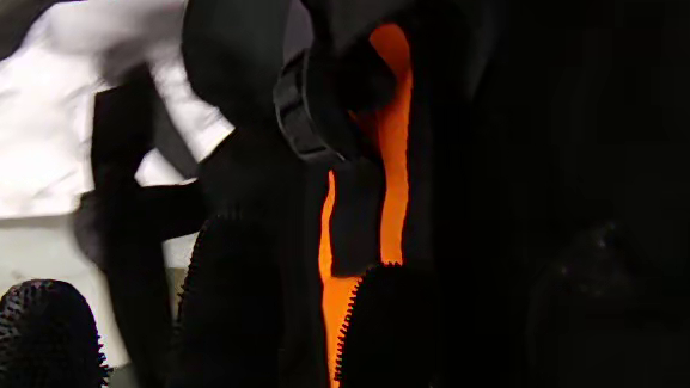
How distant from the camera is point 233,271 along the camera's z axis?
11.1 cm

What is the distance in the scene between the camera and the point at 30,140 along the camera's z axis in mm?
348

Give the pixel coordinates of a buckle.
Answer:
[303, 106]

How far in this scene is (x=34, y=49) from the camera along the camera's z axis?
263 mm

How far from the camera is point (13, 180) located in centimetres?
40.4
